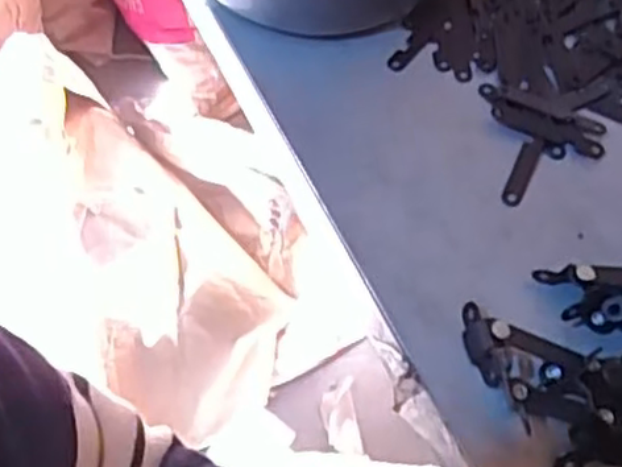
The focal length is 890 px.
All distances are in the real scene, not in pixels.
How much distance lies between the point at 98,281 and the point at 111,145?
20.5cm

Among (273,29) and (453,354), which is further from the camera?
(273,29)

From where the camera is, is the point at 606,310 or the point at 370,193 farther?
the point at 370,193

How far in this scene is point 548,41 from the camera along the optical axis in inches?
17.58

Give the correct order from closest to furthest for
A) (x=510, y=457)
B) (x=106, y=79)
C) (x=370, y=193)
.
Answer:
(x=510, y=457)
(x=370, y=193)
(x=106, y=79)

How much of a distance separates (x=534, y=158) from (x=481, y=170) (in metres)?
0.027

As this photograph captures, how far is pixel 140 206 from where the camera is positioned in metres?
1.105

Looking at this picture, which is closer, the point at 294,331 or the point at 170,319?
the point at 170,319

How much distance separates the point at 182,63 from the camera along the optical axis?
1449 millimetres

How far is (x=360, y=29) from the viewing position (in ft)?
1.463

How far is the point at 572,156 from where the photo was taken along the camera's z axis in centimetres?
41.4

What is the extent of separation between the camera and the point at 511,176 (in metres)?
0.405

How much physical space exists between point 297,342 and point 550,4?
833 mm

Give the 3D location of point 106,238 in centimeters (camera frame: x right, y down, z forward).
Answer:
(-24.9, 0.6, 106.8)

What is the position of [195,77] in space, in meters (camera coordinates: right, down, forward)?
(-0.191, -0.259, 1.446)

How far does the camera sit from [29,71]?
1128mm

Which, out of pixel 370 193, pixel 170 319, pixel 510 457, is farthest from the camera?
pixel 170 319

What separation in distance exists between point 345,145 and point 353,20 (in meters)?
0.073

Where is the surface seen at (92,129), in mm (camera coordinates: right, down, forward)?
(-298, -141, 1187)

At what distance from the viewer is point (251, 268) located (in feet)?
3.783

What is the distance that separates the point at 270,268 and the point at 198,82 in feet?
1.434

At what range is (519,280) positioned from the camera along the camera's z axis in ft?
1.258
